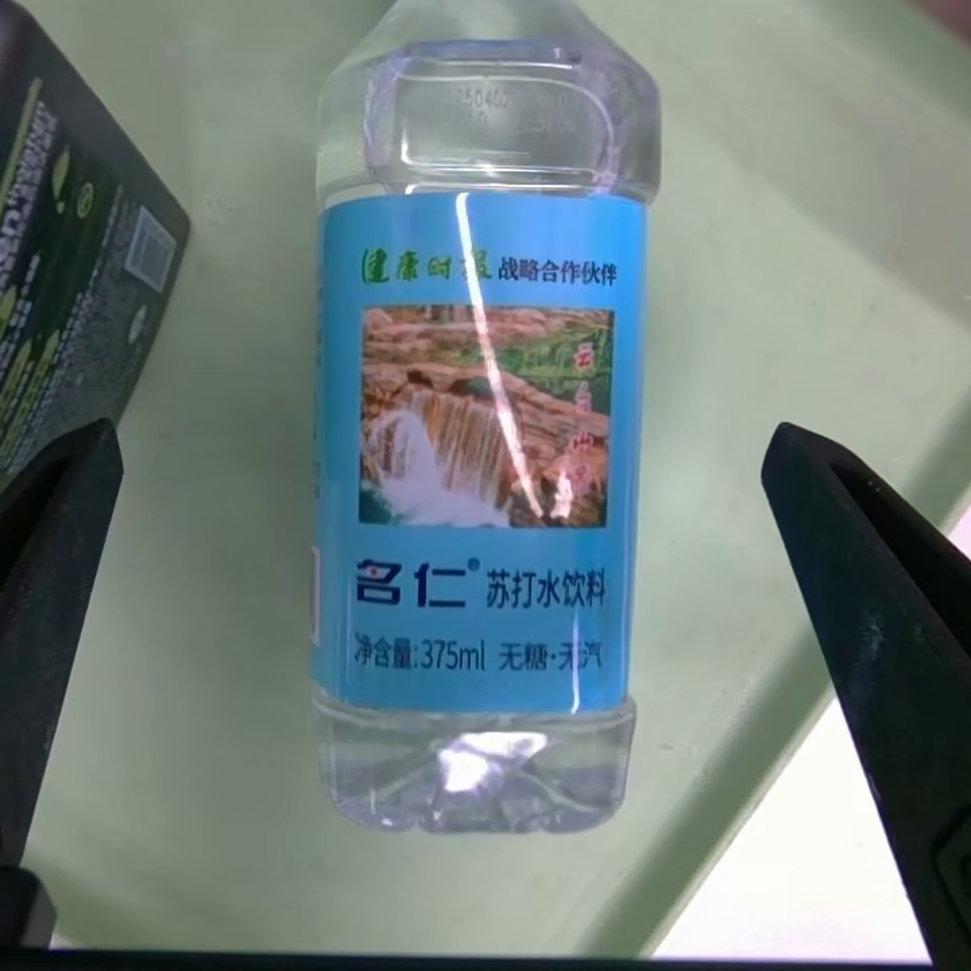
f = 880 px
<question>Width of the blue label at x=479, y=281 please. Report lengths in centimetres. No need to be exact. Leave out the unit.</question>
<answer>5</answer>
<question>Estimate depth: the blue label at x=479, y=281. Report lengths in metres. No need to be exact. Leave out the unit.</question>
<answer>0.13</answer>
